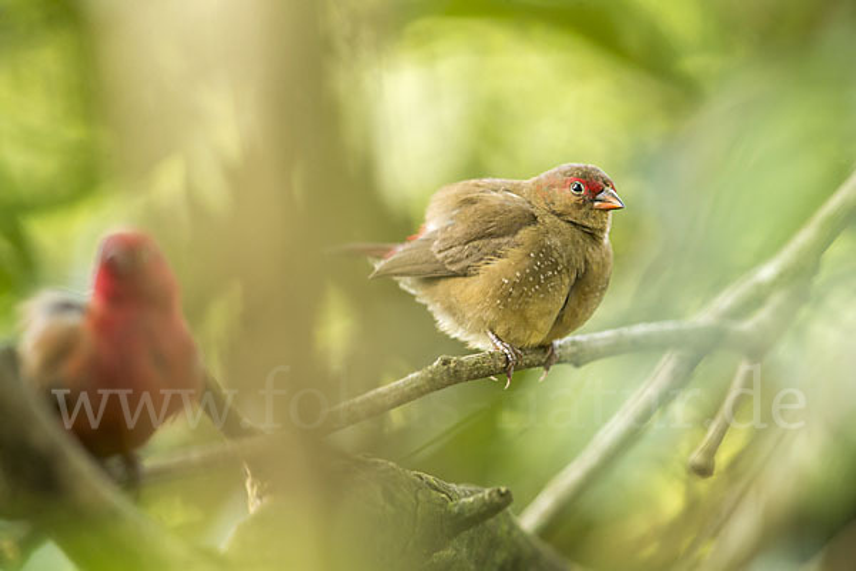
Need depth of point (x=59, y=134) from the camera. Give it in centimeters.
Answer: 43.3 centimeters
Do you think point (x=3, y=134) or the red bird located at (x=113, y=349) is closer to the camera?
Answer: the red bird located at (x=113, y=349)
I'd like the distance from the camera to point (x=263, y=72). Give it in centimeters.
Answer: 33.2 centimeters
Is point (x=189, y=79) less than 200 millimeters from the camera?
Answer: no
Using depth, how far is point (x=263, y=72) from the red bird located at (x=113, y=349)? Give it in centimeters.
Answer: 9.0 centimeters
